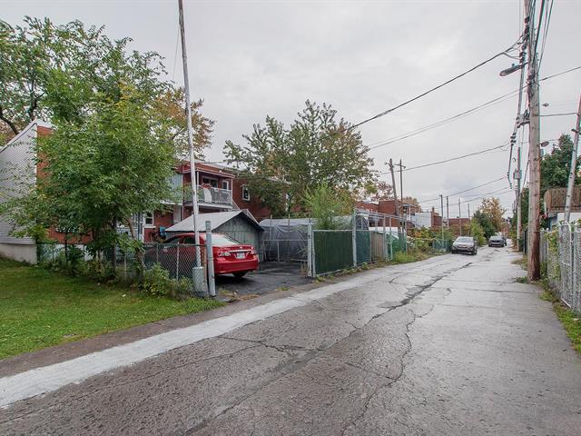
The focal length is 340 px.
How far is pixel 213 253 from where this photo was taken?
31.9 feet

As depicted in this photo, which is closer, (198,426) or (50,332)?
(198,426)

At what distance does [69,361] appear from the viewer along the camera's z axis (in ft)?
14.5

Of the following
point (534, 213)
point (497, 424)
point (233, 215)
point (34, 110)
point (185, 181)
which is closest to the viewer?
point (497, 424)

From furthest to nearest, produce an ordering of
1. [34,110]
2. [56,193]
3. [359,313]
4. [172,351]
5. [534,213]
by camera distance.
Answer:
[34,110]
[534,213]
[56,193]
[359,313]
[172,351]

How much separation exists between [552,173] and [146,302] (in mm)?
31517

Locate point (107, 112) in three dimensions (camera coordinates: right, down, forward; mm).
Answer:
(-4598, -2658, 8531)

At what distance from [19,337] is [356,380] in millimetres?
5220

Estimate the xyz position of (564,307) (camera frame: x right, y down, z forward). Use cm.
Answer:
(579, 189, 718)

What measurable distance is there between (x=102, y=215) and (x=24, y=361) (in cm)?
466

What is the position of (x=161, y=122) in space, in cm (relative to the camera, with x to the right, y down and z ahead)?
(-345, -255, 904)

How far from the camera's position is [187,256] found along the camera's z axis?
8633 millimetres

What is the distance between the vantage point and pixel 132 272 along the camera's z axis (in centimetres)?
924

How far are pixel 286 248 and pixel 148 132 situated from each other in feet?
36.7

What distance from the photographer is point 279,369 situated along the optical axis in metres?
4.08

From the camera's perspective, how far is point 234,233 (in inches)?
639

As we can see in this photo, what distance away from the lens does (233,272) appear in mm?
10398

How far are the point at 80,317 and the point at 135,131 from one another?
13.9 ft

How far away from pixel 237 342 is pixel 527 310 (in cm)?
621

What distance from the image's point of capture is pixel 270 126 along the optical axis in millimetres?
29594

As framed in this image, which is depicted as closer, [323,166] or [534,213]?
[534,213]

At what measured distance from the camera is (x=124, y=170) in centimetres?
813

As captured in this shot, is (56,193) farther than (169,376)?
Yes
